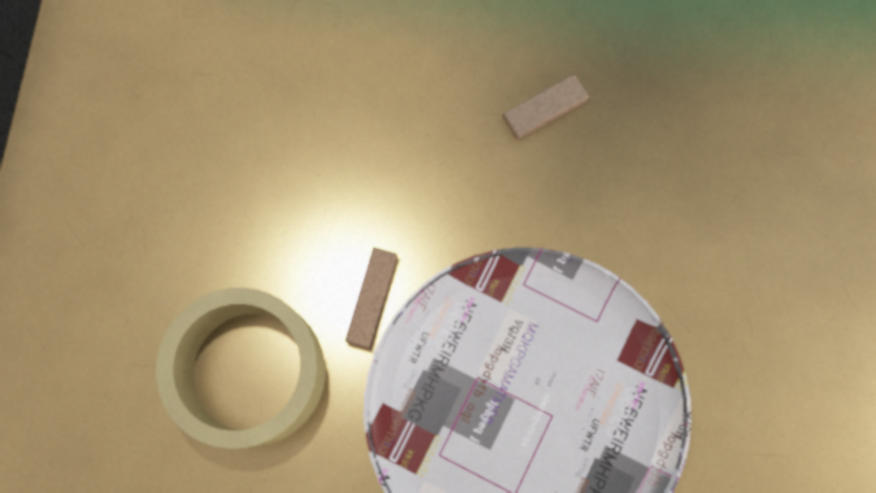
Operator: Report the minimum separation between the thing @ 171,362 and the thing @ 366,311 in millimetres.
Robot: about 16 millimetres
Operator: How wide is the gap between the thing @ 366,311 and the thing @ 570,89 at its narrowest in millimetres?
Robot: about 114 millimetres
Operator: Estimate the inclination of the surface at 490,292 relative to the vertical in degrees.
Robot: about 90 degrees
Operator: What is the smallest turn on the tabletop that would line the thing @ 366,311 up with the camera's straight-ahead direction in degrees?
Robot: about 14 degrees
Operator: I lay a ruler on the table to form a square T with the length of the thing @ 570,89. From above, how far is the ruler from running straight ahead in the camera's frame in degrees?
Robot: about 30 degrees
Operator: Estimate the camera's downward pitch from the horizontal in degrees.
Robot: about 79 degrees
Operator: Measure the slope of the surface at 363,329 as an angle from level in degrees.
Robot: about 0 degrees
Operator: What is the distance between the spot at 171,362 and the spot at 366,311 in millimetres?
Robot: about 124 millimetres
